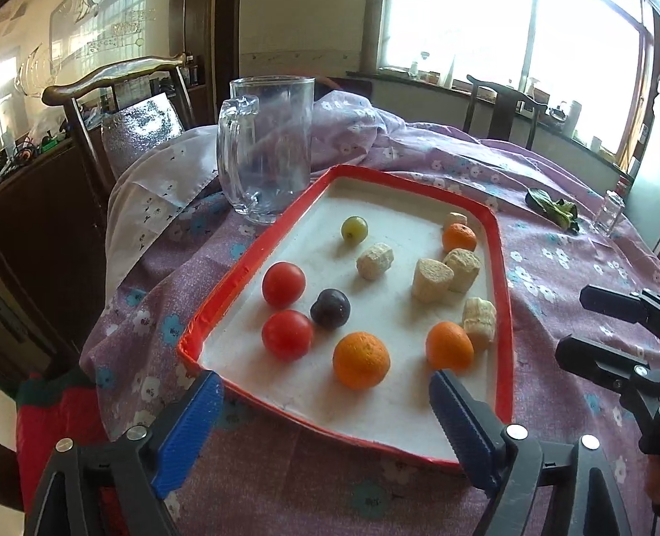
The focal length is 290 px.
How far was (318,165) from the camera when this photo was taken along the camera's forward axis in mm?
381

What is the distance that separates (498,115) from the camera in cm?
117.4

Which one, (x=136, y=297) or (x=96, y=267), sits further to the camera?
(x=96, y=267)

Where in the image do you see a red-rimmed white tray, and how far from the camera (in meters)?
[498, 274], 0.241 meters

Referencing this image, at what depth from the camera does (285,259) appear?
0.855ft

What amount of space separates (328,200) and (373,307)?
16.1 cm

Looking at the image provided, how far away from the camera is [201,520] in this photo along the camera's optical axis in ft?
0.345

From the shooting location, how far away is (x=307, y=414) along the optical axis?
159 millimetres

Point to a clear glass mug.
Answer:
[271, 149]

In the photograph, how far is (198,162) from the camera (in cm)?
31.5

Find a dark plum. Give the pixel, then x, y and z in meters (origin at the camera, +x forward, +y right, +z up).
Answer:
[330,308], at (0.196, 0.000, -0.027)

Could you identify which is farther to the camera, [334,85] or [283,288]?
[334,85]

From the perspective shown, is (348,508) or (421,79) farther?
(421,79)

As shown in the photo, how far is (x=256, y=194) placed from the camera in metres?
0.276

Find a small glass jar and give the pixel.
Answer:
(609, 213)

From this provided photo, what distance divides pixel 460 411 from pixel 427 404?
10.2cm

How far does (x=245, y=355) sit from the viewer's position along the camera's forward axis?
18.6cm

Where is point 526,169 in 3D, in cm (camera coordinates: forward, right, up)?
(60.8, 51.1, 26.9)

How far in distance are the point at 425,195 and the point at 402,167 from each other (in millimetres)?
102

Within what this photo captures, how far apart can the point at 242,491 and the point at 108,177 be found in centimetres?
59.2

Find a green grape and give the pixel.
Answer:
[355, 228]

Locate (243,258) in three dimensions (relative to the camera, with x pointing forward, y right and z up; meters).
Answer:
(0.214, -0.066, 0.008)

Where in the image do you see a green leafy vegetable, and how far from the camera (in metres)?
(554, 209), 0.395 metres
